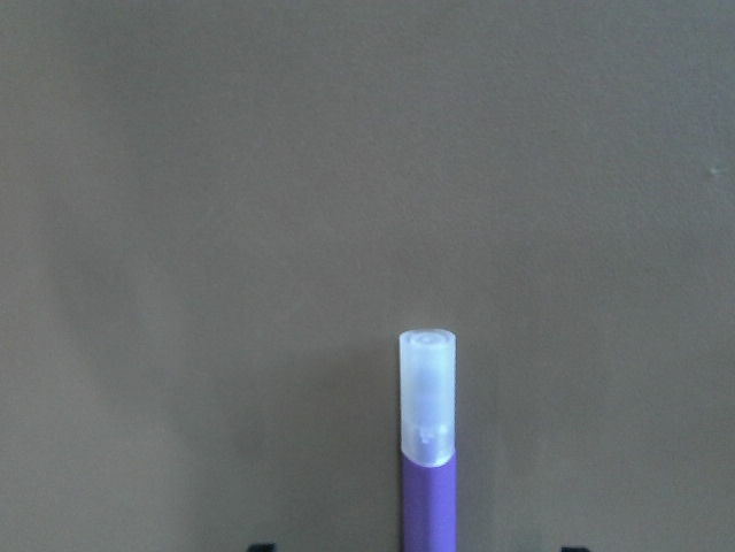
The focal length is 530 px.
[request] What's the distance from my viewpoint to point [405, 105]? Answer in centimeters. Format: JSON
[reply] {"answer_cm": 14.2}
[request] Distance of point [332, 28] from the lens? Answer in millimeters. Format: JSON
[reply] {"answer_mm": 139}
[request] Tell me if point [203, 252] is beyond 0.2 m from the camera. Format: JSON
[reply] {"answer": false}
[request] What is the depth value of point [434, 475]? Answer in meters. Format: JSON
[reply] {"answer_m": 0.149}
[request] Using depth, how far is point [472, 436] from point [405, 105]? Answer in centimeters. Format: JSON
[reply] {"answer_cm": 9.9}
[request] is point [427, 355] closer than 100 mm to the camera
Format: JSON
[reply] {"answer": false}
